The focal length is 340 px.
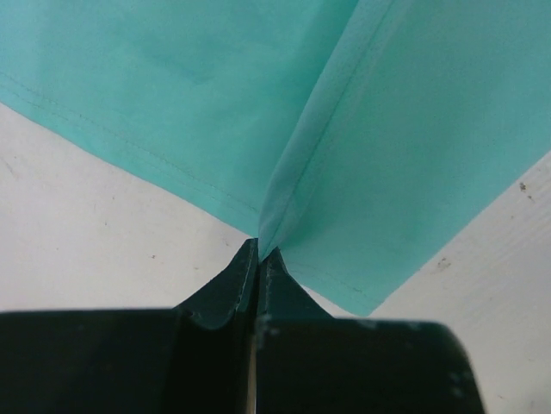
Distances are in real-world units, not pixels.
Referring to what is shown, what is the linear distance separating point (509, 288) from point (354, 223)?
0.09 metres

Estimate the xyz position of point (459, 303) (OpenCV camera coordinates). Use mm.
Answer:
(105, 52, 189)

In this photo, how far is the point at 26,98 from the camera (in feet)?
0.59

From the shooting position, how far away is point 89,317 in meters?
0.03

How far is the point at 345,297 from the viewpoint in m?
0.20

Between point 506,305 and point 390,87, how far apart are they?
0.14 meters

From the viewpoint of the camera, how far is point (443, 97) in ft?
0.45

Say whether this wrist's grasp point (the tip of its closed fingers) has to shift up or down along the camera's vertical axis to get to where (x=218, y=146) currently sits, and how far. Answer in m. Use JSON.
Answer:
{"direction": "up", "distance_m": 0.050}

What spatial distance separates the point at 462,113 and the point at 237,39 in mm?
100

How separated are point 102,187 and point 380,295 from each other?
175mm

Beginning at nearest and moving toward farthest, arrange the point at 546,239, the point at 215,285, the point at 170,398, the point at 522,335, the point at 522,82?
the point at 170,398
the point at 215,285
the point at 522,82
the point at 546,239
the point at 522,335

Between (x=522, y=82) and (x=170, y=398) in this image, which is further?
(x=522, y=82)

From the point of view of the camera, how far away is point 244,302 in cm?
8.2

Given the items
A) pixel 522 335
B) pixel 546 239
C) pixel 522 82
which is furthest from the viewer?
pixel 522 335

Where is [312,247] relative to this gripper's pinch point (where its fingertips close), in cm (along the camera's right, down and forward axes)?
(2.6, 0.3, 3.5)

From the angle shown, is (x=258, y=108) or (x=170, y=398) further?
(x=258, y=108)

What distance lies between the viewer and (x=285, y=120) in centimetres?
15.8

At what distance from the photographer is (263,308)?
0.257ft

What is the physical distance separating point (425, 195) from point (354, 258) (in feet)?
0.16

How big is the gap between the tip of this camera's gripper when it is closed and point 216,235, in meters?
0.06

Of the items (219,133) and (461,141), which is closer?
(461,141)

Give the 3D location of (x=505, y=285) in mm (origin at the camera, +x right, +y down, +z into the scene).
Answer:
(123, 39, 177)

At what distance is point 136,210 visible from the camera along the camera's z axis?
7.98 inches

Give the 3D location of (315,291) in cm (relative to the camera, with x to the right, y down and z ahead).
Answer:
(2.5, 4.7, 19.9)

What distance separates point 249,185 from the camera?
0.18m

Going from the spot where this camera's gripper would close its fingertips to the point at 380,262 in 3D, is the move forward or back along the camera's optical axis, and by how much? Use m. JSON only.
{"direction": "forward", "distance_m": 0.033}

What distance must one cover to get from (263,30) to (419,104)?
0.237 feet
